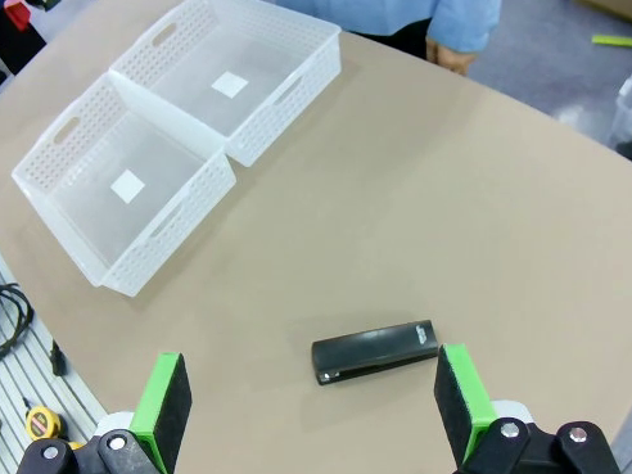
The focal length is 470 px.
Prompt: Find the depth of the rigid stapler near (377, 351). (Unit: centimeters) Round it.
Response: Around 41 centimeters.

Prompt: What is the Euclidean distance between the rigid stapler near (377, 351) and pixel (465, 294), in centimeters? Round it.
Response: That's roughly 11 centimeters.

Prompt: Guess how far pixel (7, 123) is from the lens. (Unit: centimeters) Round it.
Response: It's about 77 centimeters away.

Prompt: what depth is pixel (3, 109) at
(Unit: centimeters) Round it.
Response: Looks like 80 centimeters.

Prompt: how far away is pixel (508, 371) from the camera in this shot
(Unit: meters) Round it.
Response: The camera is 0.41 meters from pixel (508, 371).

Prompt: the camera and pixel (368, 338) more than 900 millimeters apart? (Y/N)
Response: N

